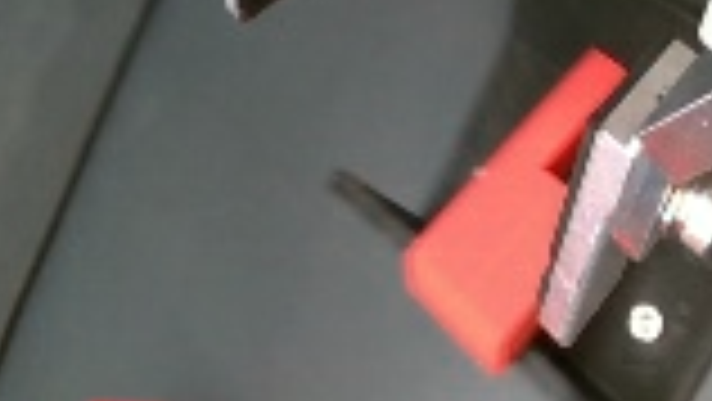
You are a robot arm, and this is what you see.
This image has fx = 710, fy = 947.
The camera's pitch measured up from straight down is 33°.
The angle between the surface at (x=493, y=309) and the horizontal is 36°.
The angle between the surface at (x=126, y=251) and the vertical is 90°.
